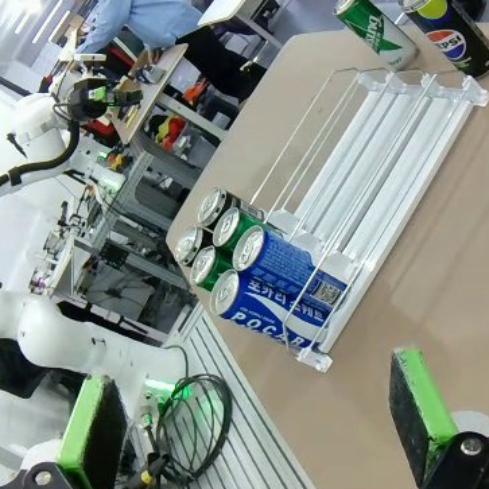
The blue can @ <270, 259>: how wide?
5.0 centimeters.
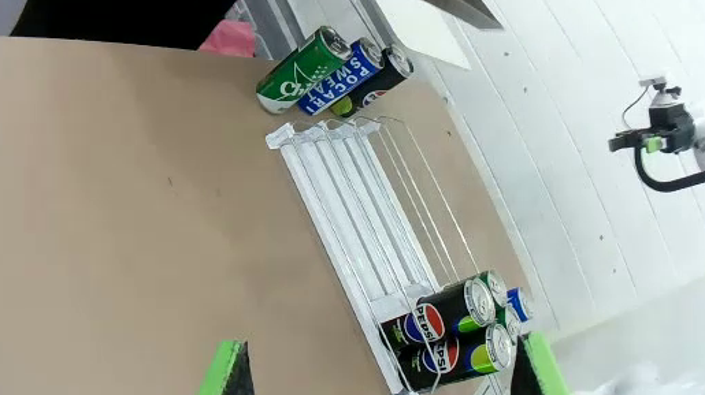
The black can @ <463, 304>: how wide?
4.9 centimeters.
